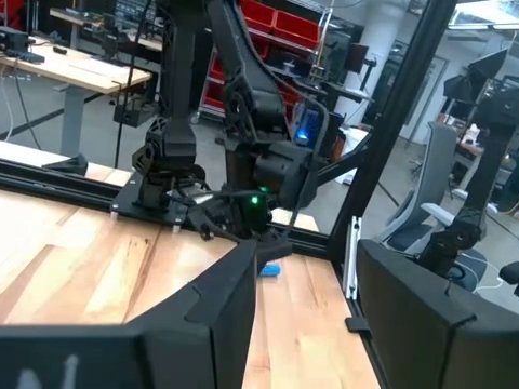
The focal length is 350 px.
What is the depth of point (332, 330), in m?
0.529
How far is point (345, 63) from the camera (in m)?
4.175
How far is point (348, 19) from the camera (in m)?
4.649
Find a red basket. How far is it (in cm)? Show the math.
Position in the image: (294, 28)
Endpoints: (274, 22), (318, 37)
Apparent size = √((318 − 274)² + (37 − 22)²) = 46 px
Real size ≈ 60.1 cm
Depth = focal length × real size ÷ apparent size = 350 × 60.1 ÷ 46 = 457.3 cm
